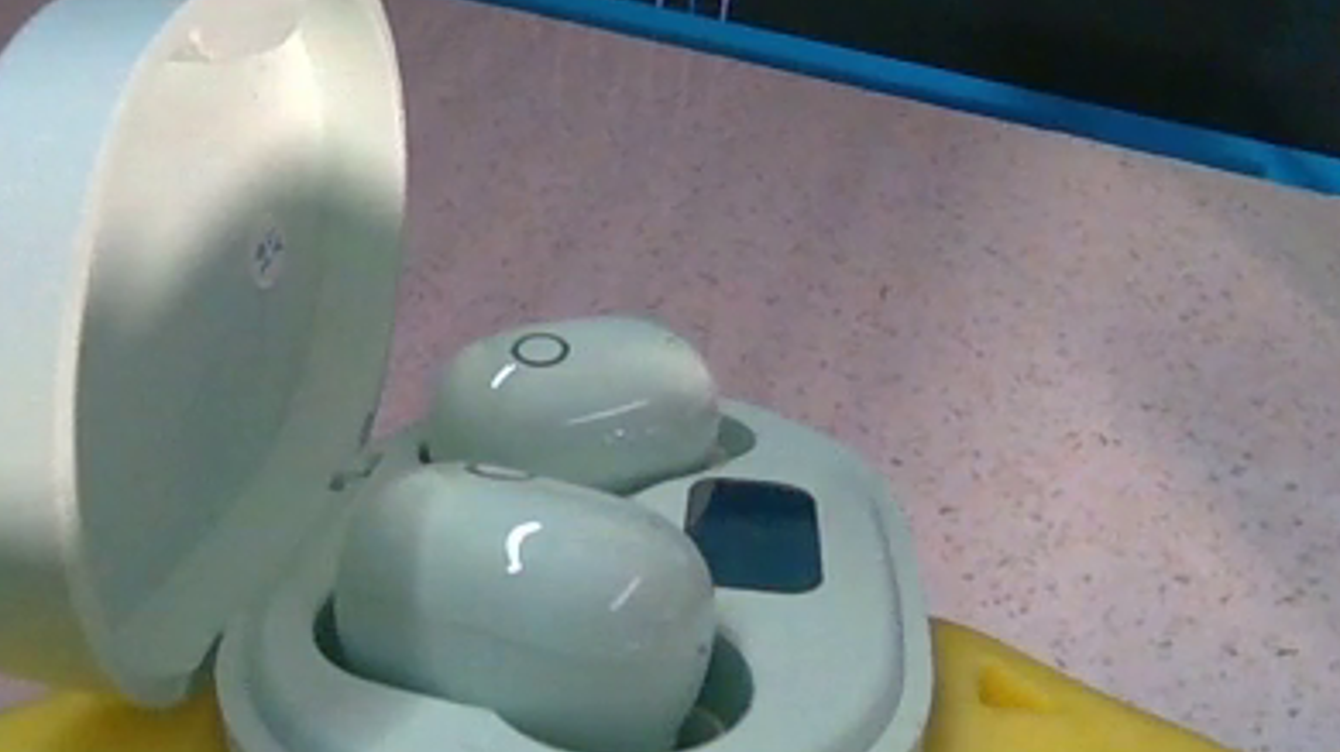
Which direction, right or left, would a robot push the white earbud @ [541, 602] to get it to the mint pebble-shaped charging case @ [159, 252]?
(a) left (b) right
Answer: a
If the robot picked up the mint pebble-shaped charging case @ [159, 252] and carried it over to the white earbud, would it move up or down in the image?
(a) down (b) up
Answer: a
